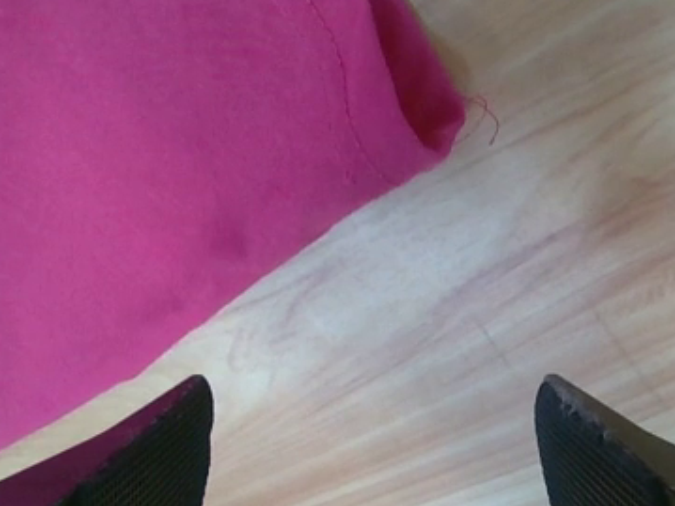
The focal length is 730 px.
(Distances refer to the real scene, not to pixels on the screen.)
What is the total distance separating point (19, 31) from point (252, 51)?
6.6 centimetres

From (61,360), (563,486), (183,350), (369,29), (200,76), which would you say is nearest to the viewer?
(563,486)

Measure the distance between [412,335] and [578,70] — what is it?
0.273 ft

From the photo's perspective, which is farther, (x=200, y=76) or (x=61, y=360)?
(x=61, y=360)

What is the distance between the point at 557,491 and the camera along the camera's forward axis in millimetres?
130

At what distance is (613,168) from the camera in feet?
0.536

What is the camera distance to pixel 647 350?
0.592 ft

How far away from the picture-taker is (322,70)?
6.88 inches

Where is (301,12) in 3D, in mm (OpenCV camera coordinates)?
(-8, -55, 170)

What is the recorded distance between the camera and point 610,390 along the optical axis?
18.9 cm

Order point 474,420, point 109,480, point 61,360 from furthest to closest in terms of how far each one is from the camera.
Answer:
point 61,360 > point 474,420 > point 109,480

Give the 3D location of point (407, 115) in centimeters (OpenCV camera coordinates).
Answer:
(1.7, -3.2, 17.2)

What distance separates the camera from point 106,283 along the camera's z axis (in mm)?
230

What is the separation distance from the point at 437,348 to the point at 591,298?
4.5 cm

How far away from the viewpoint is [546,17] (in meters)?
0.154

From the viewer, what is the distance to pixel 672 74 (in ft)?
0.494

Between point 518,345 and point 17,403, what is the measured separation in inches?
7.34

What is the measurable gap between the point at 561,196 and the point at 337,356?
8.1 cm

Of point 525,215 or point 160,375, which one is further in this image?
point 160,375

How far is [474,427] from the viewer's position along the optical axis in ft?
0.687

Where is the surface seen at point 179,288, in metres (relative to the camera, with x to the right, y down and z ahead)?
(-0.047, 0.011, 0.221)

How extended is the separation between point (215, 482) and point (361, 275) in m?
0.108

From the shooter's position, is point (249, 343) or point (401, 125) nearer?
point (401, 125)
